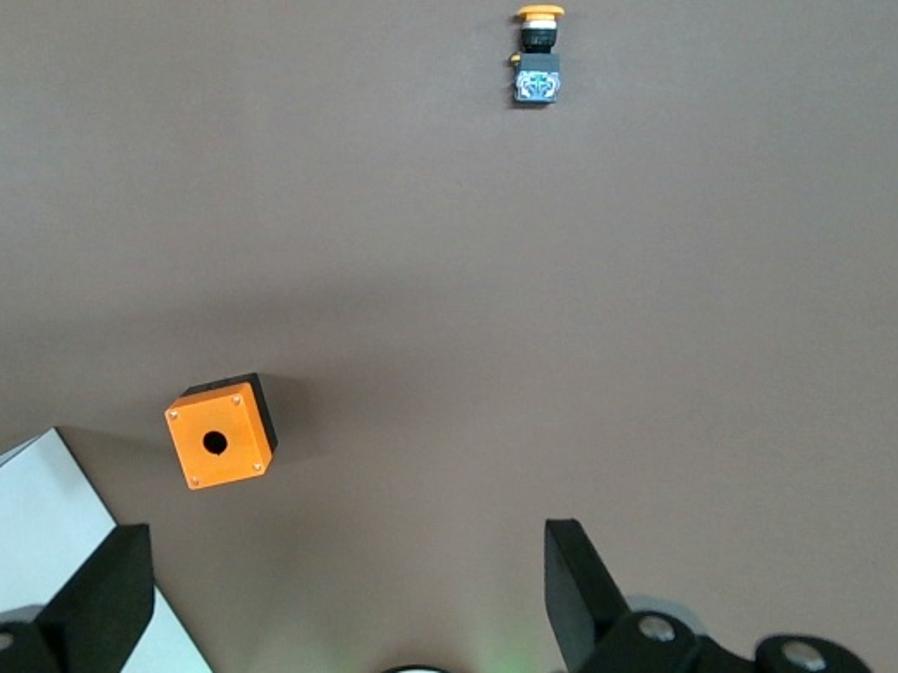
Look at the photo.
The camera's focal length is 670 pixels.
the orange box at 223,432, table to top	6.4 centimeters
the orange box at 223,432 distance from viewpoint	57.9 centimeters
